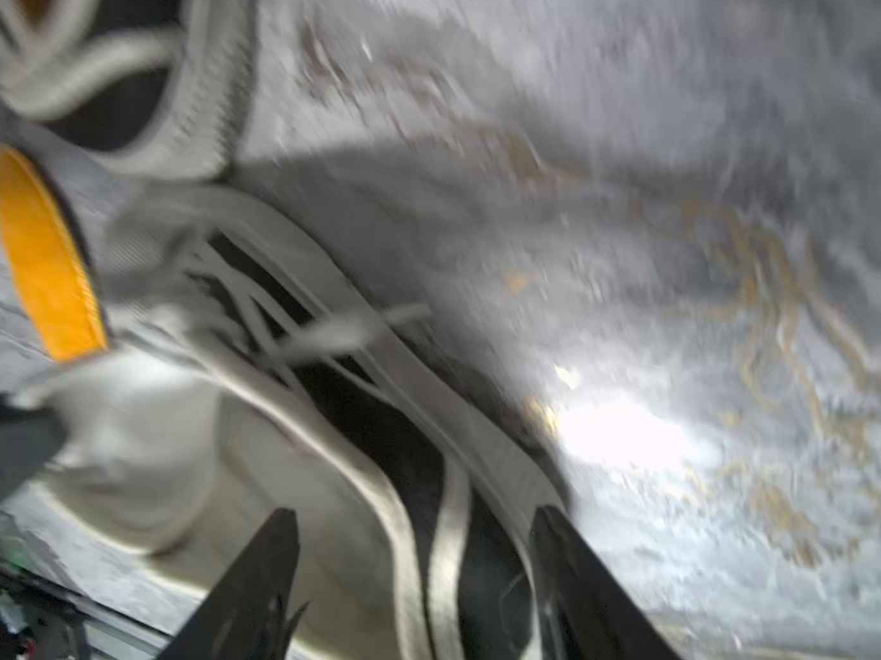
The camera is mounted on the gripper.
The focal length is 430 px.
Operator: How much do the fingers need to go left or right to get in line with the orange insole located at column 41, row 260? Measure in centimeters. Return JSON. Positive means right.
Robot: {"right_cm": -24.3}
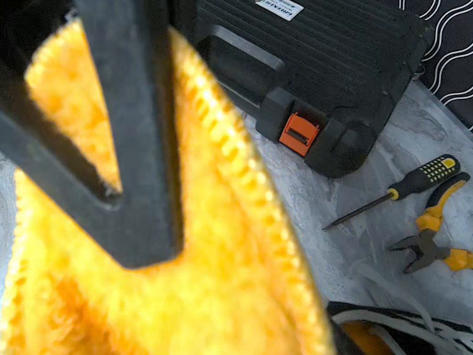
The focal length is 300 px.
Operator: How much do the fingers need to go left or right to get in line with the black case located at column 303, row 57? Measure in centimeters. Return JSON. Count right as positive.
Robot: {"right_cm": 13.5}
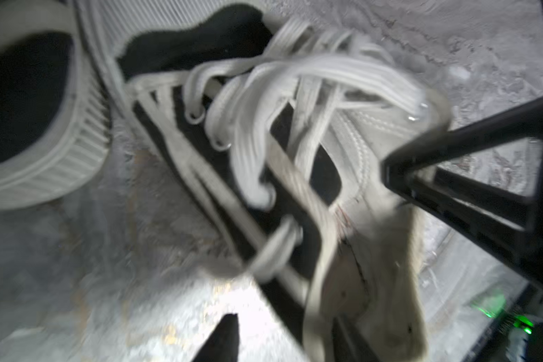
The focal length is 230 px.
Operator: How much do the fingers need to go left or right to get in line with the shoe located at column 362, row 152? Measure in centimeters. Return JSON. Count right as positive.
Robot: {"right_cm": 4.0}
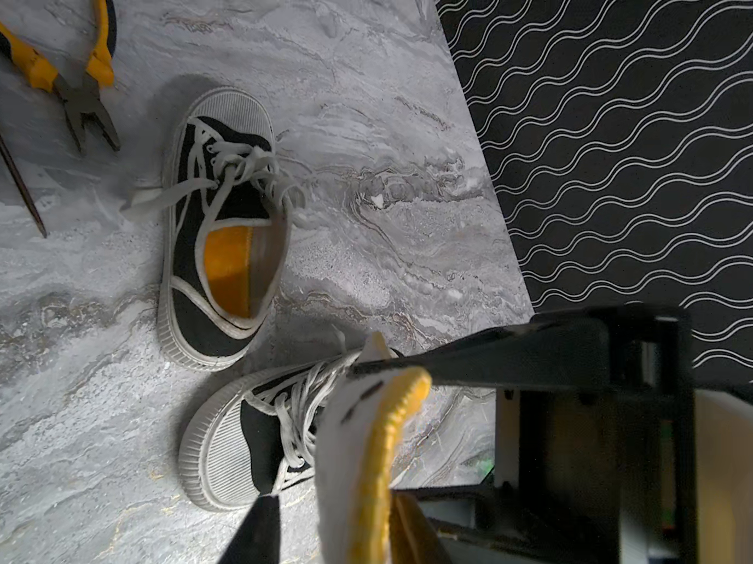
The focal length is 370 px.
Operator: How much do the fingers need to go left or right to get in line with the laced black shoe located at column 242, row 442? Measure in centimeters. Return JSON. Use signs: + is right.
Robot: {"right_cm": -7.7}
